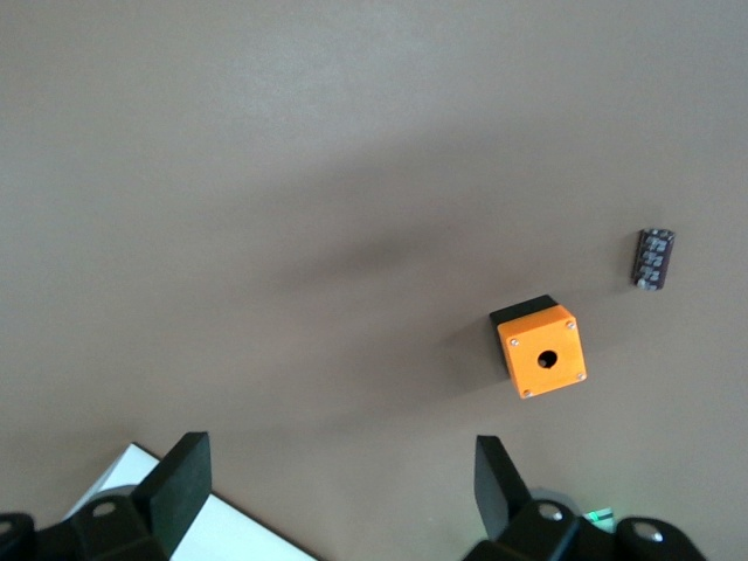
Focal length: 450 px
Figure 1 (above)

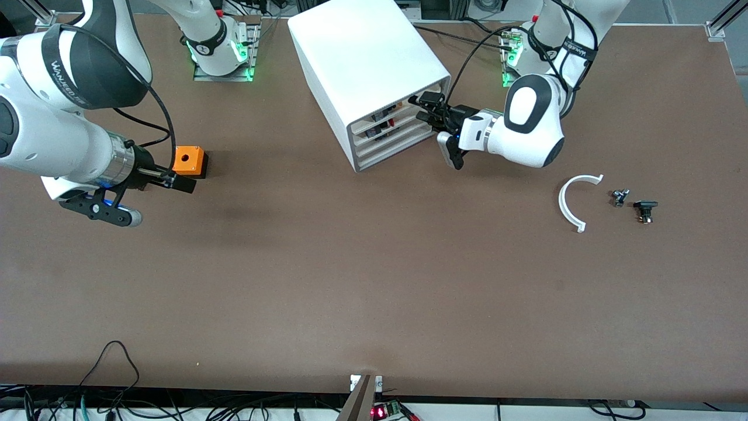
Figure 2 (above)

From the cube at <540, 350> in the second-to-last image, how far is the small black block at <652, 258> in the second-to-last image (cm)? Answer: It comes to 16 centimeters.
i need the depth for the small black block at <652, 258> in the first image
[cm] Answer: Estimated at 48 centimeters.
